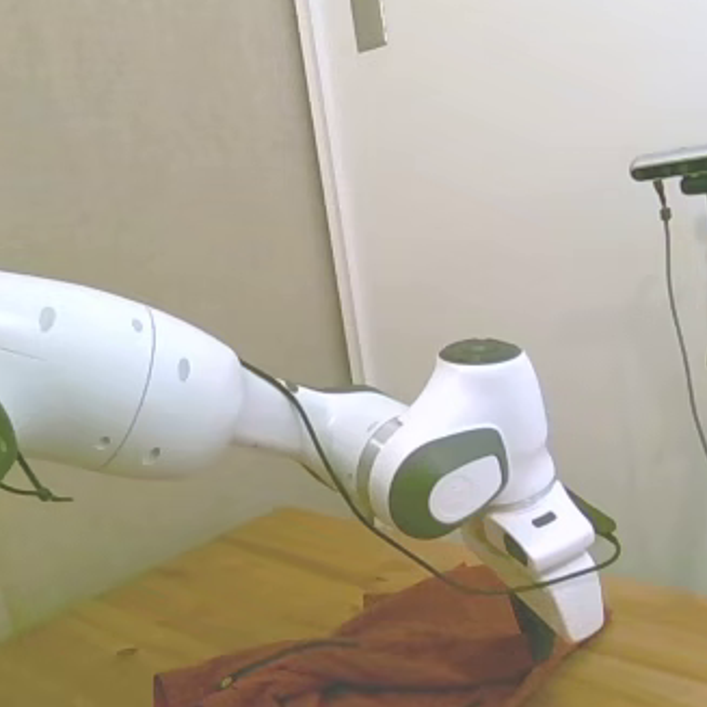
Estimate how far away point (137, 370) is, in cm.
48.6
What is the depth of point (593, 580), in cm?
71.1
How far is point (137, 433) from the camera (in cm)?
49.3
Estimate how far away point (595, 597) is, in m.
0.71
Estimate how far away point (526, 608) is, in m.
0.81
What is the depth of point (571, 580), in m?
0.70
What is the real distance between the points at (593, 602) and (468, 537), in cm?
18.1
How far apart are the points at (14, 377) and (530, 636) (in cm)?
56.0
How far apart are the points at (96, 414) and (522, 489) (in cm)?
36.7
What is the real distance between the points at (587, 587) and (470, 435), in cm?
17.1
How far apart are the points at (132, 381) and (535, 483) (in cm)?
36.2
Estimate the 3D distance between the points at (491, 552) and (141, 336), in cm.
43.9
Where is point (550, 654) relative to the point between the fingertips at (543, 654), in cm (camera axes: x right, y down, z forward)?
0.5, -0.3, -0.9
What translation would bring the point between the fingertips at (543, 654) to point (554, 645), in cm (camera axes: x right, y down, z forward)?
0.9, -1.2, -1.3
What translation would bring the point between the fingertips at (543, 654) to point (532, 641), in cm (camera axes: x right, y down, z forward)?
-1.4, -1.8, -1.9
